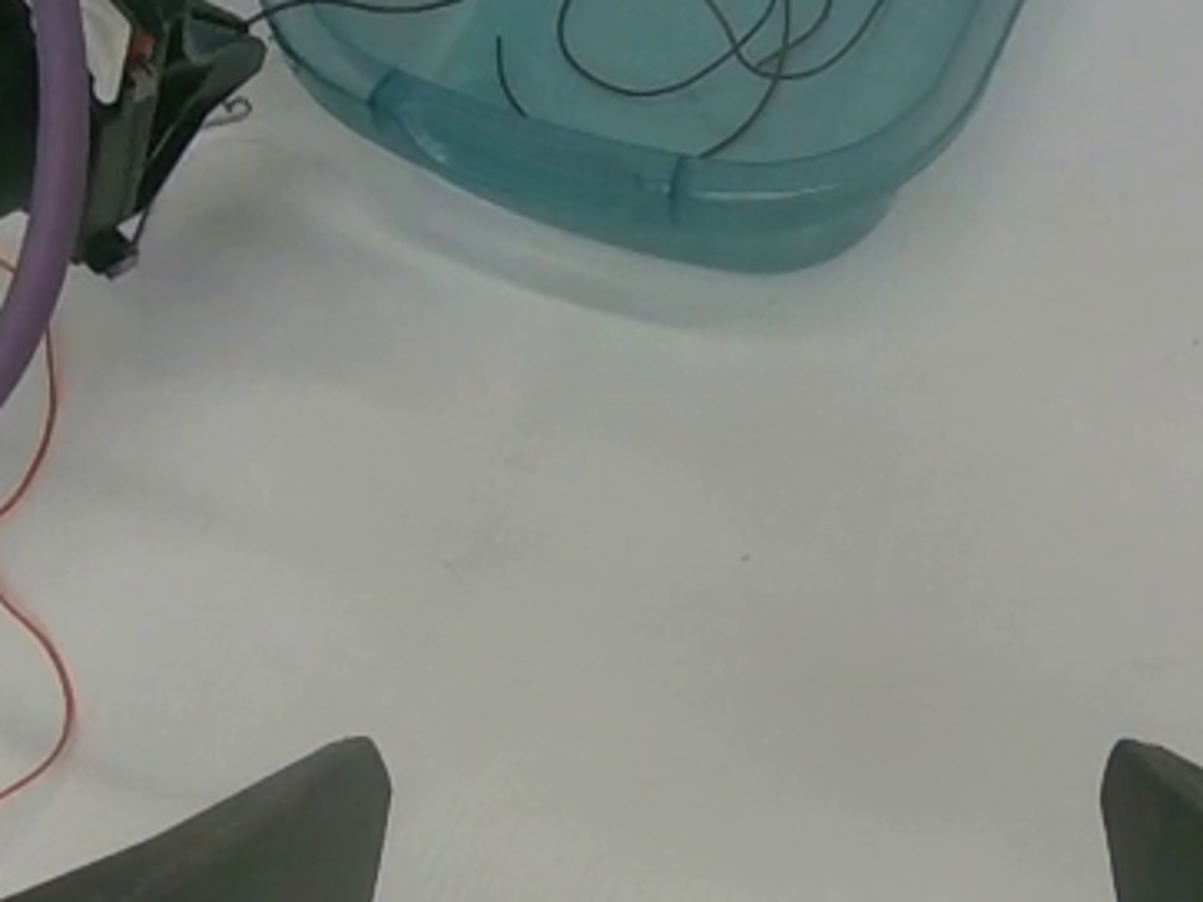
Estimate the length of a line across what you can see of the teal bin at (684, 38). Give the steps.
True size ≈ 22.6 cm
Edge pixels: (283, 46), (999, 46)
Size in the image = 999 - 283 = 716 px
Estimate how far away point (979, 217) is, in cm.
47.8
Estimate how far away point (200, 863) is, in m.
0.104
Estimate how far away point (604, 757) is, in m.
0.408
